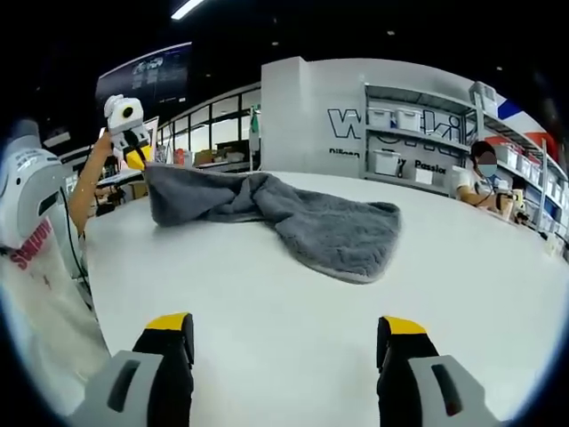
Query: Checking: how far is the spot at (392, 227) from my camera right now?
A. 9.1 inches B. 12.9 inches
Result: B
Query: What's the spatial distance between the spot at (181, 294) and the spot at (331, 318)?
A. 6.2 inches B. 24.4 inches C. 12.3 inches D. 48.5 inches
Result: A
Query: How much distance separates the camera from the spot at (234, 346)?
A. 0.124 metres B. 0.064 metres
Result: A
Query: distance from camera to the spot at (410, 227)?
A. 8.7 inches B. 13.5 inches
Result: B
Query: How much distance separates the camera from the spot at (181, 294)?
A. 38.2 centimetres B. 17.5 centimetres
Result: B
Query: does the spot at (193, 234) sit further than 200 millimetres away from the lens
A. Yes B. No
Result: A
